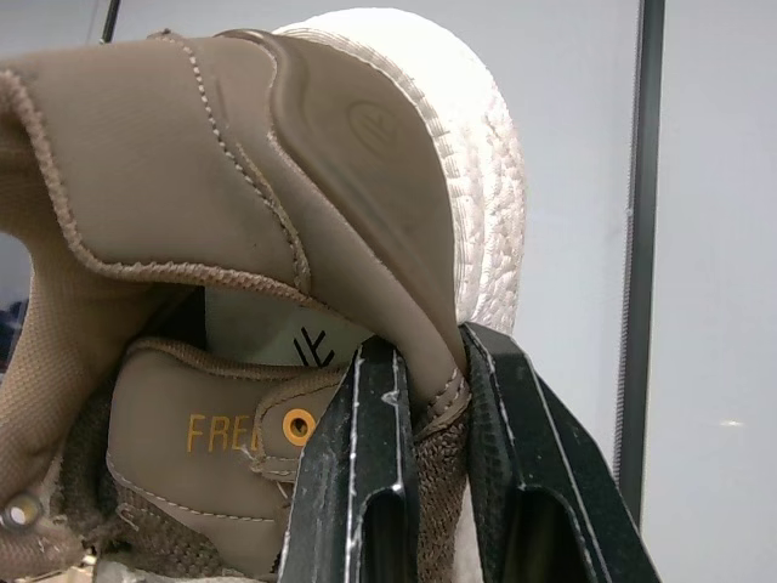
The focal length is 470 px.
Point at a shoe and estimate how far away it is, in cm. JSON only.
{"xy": [236, 205], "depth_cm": 7.3}
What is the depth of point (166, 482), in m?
0.096
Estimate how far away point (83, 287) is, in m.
0.089
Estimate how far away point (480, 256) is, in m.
0.108
